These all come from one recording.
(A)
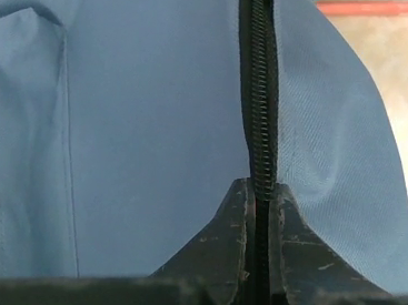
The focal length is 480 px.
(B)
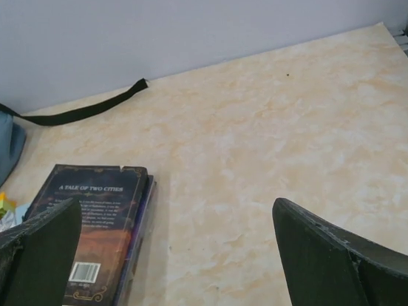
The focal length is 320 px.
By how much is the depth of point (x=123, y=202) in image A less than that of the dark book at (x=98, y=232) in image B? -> 5.4 inches
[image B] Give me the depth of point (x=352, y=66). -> 21.5 inches
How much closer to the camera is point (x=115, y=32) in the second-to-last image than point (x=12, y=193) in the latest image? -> 12.6 inches
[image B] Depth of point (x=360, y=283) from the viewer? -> 3.1 inches
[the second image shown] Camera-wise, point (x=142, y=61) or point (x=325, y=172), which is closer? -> Point (x=325, y=172)
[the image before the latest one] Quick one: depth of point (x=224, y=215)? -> 4.4 inches
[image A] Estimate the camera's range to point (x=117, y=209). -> 9.8 inches
